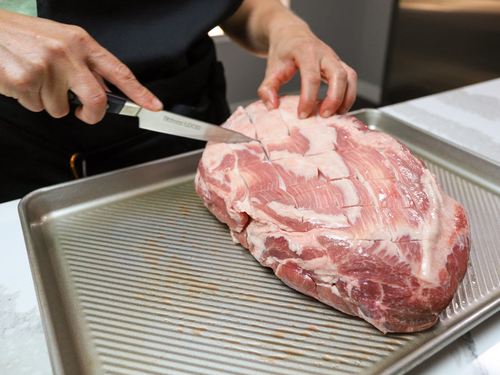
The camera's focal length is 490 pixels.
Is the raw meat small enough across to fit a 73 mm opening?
No.

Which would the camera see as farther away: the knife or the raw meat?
The knife.

